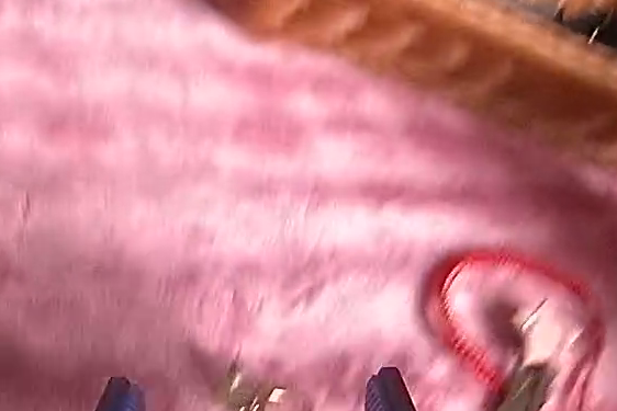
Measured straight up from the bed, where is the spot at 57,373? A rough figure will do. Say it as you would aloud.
Zero centimetres.
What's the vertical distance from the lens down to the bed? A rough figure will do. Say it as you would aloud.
Fourteen centimetres.
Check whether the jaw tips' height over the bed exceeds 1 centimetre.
Yes.
